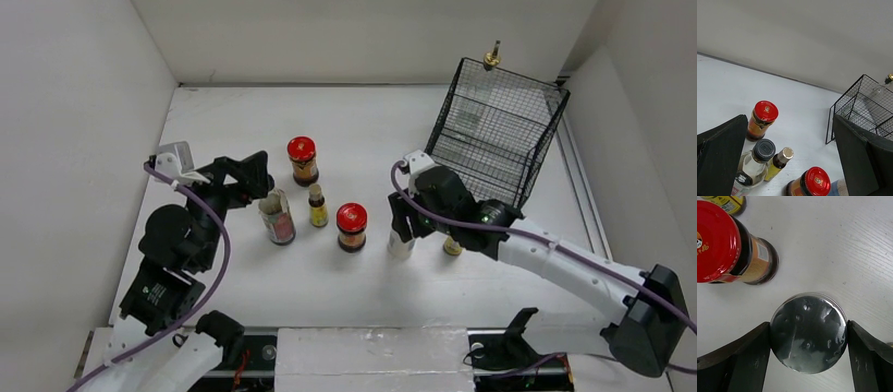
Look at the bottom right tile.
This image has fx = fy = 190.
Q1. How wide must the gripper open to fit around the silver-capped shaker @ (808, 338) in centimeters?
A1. Approx. 5.3cm.

